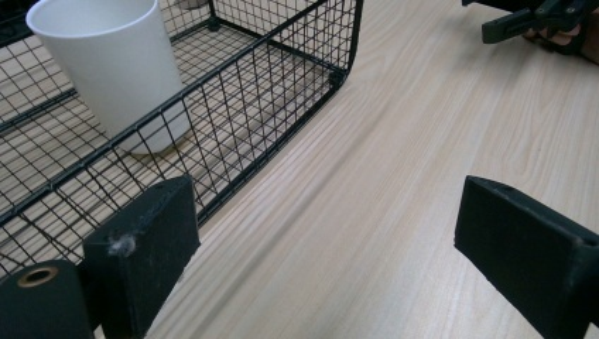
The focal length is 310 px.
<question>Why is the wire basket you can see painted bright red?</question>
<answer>It isn't red; it's black.</answer>
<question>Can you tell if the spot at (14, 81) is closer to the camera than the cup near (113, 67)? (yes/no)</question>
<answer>No</answer>
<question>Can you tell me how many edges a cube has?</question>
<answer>Twelve edges</answer>
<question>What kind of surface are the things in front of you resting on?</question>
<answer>They are on a light surface with a wood-grain pattern.</answer>
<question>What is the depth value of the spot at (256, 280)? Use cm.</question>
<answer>19.7 cm</answer>
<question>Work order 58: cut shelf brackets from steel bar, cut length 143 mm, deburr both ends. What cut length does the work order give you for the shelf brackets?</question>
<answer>The work order gives a cut length of 143 mm.</answer>
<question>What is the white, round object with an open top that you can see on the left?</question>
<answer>It is a plain white cup.</answer>
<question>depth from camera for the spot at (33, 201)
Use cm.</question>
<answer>11.2 cm</answer>
